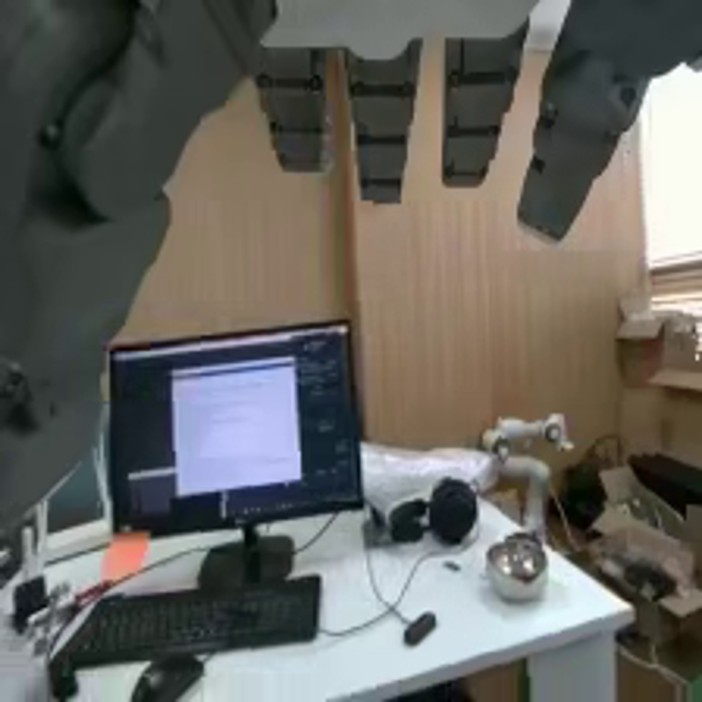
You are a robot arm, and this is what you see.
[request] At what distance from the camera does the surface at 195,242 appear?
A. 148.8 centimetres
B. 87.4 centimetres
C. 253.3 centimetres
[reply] C
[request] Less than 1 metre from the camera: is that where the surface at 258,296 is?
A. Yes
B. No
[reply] B
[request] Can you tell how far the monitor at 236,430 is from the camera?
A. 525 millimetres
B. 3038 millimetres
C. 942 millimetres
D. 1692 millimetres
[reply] C
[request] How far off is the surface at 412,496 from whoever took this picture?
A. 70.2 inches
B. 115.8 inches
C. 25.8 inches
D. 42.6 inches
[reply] D
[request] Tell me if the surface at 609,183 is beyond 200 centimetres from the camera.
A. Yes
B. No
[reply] A
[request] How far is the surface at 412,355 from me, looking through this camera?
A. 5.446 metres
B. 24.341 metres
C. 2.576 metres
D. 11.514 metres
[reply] C
